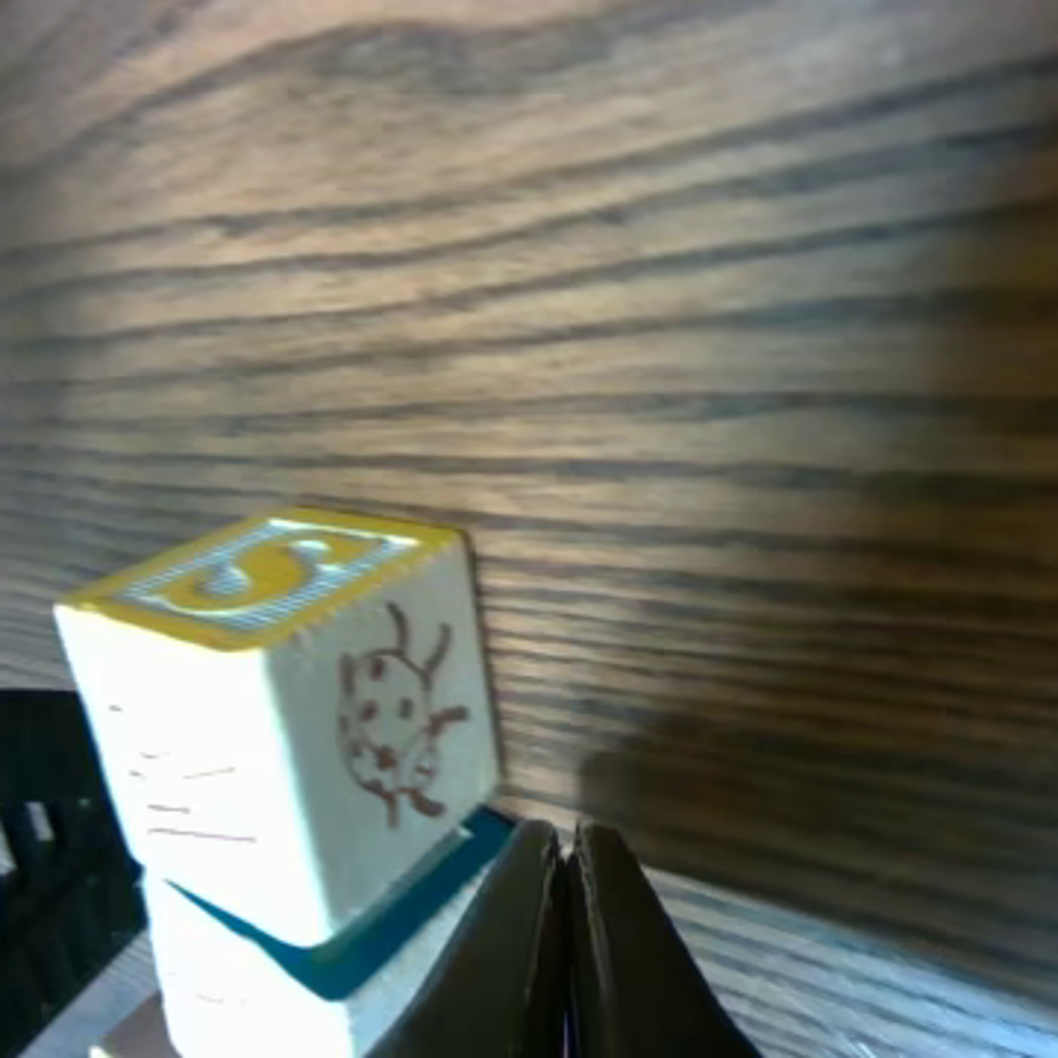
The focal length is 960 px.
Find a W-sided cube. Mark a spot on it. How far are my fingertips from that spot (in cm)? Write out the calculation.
Where the fingertips would meet: pixel (560, 874), depth ≈ 9.5 cm
W-sided cube: pixel (271, 650), depth ≈ 7.9 cm
Ahead = object depth - fingertip depth = 7.9 - 9.5 = -1.6 cm
Right of the fingertips ≈ -2.4 cm
Down from the fingertips ≈ -2.4 cm
Distance = sqrt(ahead^2 + right^2 + down^2) = sqrt((-1.6)^2 + (-2.4)^2 + (-2.4)^2) = 3.8 cm
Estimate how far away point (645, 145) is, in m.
0.074
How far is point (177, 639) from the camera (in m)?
0.082
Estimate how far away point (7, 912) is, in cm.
10.2
